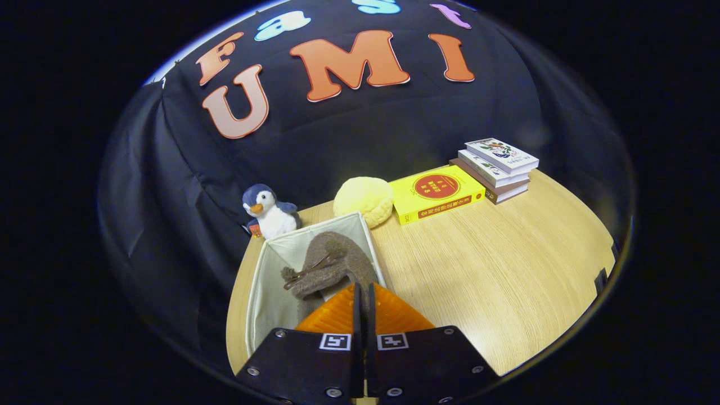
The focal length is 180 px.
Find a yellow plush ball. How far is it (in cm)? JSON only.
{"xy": [364, 200], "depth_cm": 43.4}
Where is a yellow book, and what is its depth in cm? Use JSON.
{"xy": [436, 194], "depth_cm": 48.1}
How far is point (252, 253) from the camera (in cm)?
57.0
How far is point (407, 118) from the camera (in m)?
0.573
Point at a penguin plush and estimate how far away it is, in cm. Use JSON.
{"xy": [269, 212], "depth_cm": 49.2}
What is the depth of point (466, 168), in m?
0.546
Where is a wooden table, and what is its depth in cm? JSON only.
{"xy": [495, 270], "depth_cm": 27.8}
